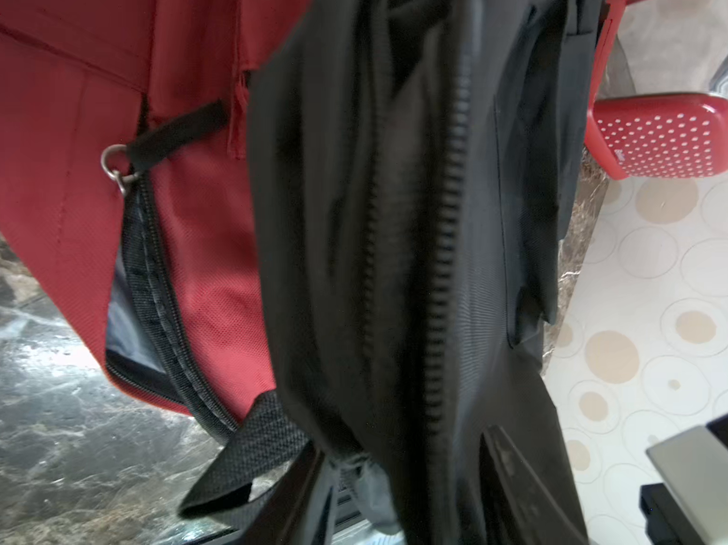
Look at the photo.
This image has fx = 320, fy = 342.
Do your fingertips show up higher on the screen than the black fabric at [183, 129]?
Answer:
No.
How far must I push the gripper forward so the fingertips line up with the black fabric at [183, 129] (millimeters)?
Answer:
About 83 millimeters.
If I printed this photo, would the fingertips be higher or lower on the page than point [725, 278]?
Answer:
In the photo, the fingertips appear lower than point [725, 278].
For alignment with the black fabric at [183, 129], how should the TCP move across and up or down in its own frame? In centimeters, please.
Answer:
Go 9.6 centimeters left and 7.5 centimeters up.
